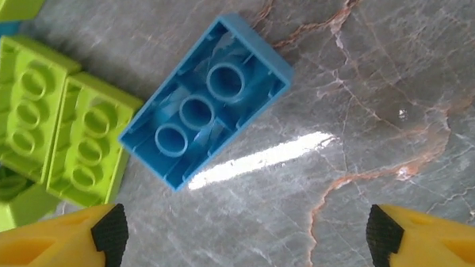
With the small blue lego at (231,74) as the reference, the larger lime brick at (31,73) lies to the left in the picture.
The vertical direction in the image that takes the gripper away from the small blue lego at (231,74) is down.
